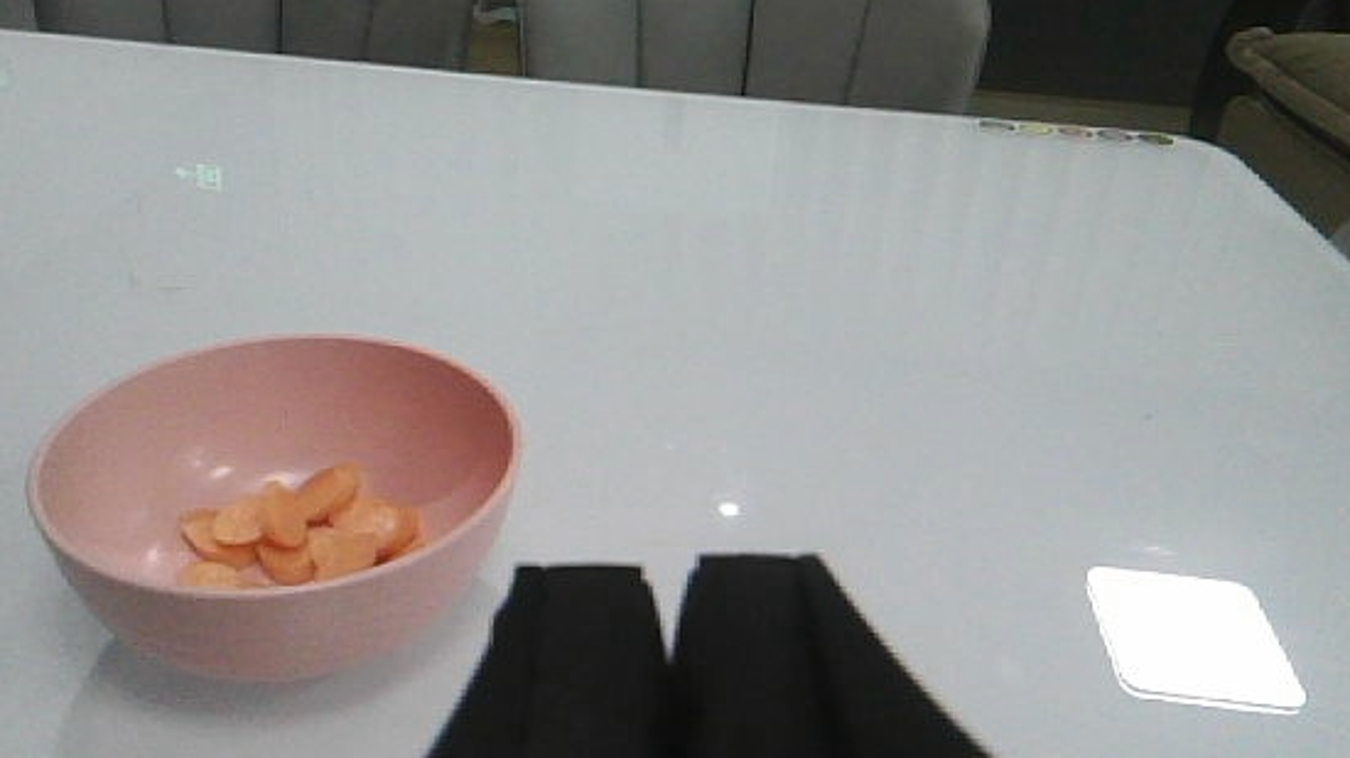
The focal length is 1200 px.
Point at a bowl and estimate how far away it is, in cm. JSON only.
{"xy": [224, 418], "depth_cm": 41.0}
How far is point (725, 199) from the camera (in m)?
0.72
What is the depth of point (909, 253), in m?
0.66
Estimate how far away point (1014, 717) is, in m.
0.36
